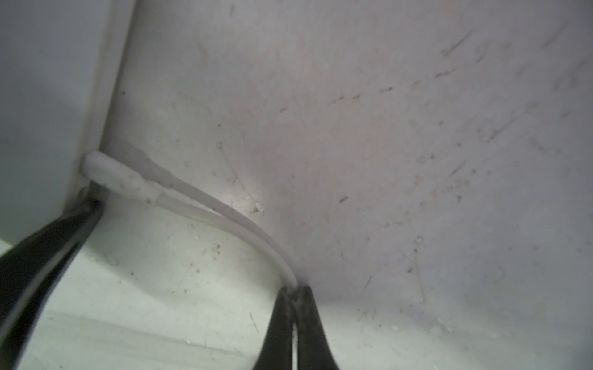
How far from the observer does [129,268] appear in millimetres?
100

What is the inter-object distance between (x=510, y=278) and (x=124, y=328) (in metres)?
0.185

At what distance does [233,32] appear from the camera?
0.206ft

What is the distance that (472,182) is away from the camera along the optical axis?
0.237ft

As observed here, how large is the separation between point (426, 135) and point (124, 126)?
0.104 metres

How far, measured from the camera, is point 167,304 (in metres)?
0.104

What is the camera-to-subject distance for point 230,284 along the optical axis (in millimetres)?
99

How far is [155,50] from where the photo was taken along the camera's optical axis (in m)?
0.065

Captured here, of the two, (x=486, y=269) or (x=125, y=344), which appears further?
(x=125, y=344)

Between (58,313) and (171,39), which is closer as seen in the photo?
(171,39)

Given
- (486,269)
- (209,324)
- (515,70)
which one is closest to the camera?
(515,70)

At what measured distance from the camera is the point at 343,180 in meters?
0.076

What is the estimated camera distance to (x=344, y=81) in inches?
2.57

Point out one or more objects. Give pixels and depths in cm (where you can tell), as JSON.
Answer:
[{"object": "white charger cable", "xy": [241, 230]}, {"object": "connector", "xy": [109, 169], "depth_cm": 7.3}]

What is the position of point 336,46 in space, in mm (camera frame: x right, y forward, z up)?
(13, 62, 38)

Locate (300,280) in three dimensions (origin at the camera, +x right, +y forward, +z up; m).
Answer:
(0.004, 0.094, -0.042)

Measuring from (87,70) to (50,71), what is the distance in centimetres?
1.1

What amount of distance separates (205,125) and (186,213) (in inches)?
1.41
